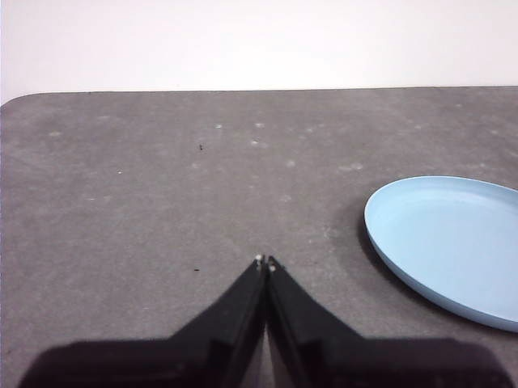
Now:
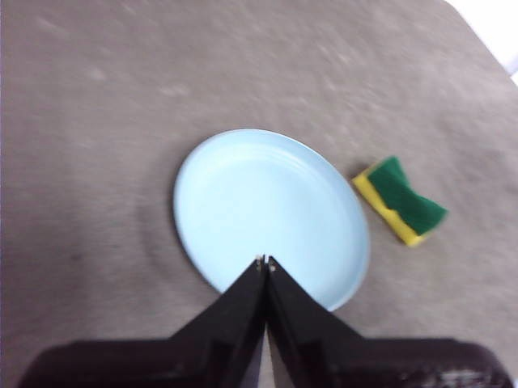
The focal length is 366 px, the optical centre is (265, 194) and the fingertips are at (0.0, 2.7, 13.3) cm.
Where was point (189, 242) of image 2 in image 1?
[392, 260]
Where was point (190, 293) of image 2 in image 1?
[394, 305]
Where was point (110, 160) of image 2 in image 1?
[305, 208]
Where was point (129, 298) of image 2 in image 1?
[332, 301]
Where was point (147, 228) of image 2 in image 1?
[343, 251]
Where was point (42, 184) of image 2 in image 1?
[256, 222]
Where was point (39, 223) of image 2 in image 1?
[254, 245]
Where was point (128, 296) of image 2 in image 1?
[331, 299]
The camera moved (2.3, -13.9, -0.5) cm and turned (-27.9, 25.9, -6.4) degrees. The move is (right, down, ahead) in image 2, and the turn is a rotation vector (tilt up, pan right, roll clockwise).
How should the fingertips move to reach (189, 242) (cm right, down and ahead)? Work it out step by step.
Same point in image 1: (392, 260)
Lens distortion: small
Without the rotation = (392, 260) rotated by (27.9, -25.9, 6.4) degrees = (222, 80)
Shift in y = 80 - 242 = -162 px
Pixels from centre = 80 - 194 = -114 px
Depth = (focal length × move down - pixels from centre × move ahead) / shift = (366 × (-13.9) - (-114) × (-0.5)) / (-162) = (-5087.4 - 57) / (-162) = -5144.4 / (-162) = 31.8 cm
Right of the camera = (x - centre x) × depth / focal length = (189 - 265) × 31.8 / 366 = -6.6 cm
Down from the camera = (y - centre y) × depth / focal length = (242 - 194) × 31.8 / 366 = 4.2 cm
Offset = (right, down, depth) - fingertips = (-6.6, 4.2, 31.8) - (0.0, 2.7, 13.3) = (-6.6, 1.5, 18.5) cm
Between the fingers? no
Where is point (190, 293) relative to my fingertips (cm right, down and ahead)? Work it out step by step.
Same point in image 1: (394, 305)
Lens distortion: small
Without the rotation = (394, 305) rotated by (27.9, -25.9, 6.4) degrees = (217, 123)
Shift in y = 123 - 293 = -170 px
Pixels from centre = 123 - 194 = -71 px
Depth = (focal length × move down - pixels from centre × move ahead) / shift = (366 × (-13.9) - (-71) × (-0.5)) / (-170) = (-5087.4 - 35.5) / (-170) = -5122.9 / (-170) = 30.1 cm
Right of the camera = (x - centre x) × depth / focal length = (190 - 265) × 30.1 / 366 = -6.2 cm
Down from the camera = (y - centre y) × depth / focal length = (293 - 194) × 30.1 / 366 = 8.1 cm
Offset = (right, down, depth) - fingertips = (-6.2, 8.1, 30.1) - (0.0, 2.7, 13.3) = (-6.2, 5.4, 16.8) cm
Between the fingers? no
